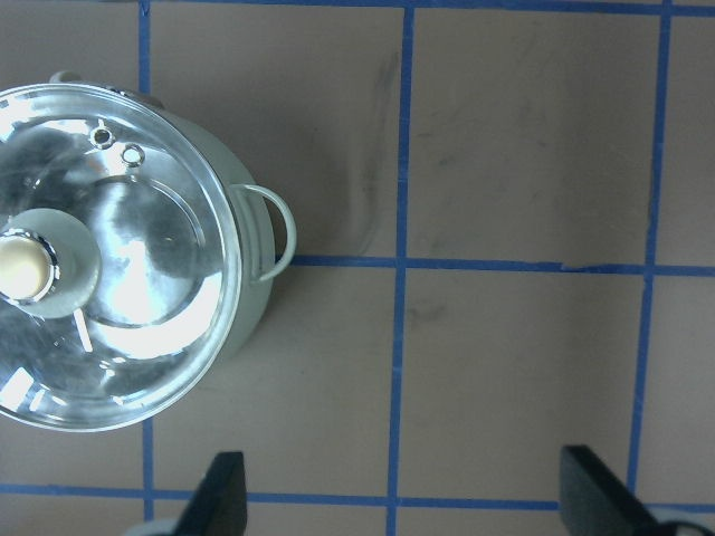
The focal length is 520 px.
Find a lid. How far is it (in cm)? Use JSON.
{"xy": [123, 256], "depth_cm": 41.7}
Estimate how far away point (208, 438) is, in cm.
51.1
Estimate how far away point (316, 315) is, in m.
0.498
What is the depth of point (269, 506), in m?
0.517
